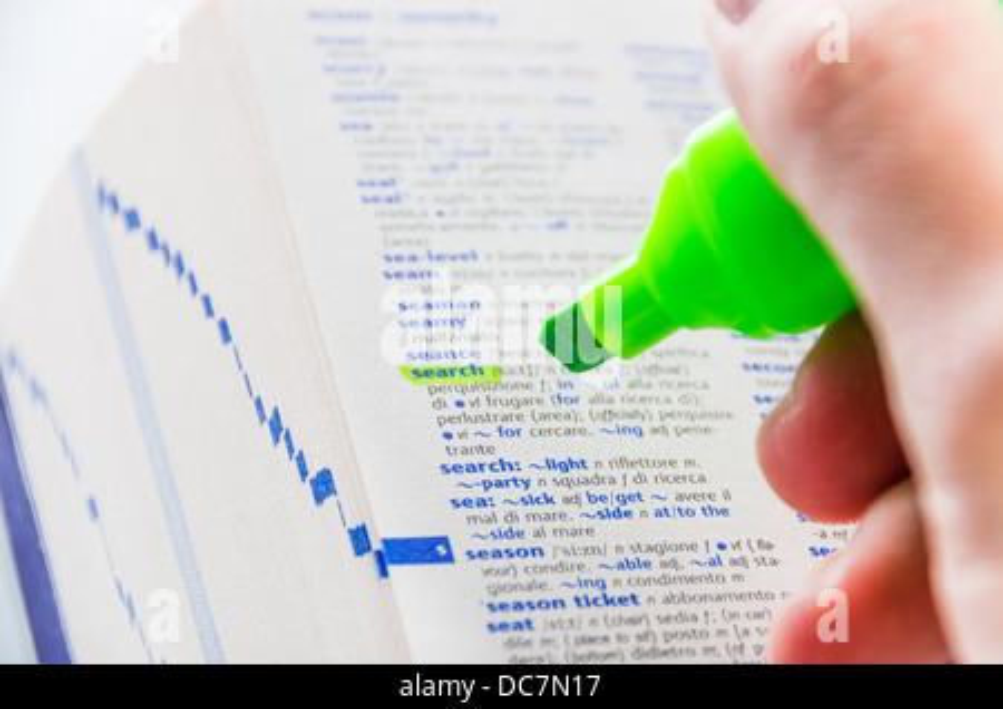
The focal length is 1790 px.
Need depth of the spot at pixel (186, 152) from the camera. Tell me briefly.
Estimated at 0.224 metres.
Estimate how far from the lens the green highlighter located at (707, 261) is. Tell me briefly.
0.157 metres, roughly.
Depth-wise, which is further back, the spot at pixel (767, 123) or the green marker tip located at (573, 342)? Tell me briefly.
The green marker tip located at (573, 342) is the more distant one.
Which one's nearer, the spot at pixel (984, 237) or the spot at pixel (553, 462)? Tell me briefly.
Should be the spot at pixel (984, 237).
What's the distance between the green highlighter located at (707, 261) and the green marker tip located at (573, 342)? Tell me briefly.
The distance is about 0.027 metres.
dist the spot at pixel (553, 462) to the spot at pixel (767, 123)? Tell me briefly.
Looks like 0.060 metres.
